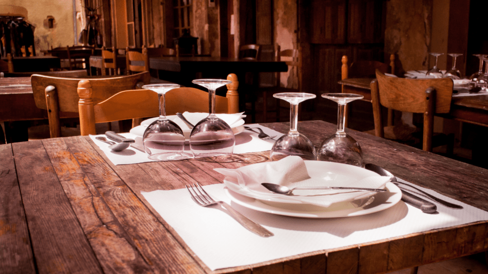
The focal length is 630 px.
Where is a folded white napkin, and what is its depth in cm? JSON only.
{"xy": [296, 178], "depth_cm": 99.9}
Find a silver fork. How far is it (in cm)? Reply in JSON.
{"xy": [230, 211], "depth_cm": 91.3}
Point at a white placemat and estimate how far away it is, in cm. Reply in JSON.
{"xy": [138, 156], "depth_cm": 126.4}
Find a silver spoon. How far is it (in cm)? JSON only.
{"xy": [289, 191], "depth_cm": 92.7}
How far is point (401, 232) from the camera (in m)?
0.86
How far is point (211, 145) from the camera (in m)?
1.21
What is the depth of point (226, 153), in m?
1.28
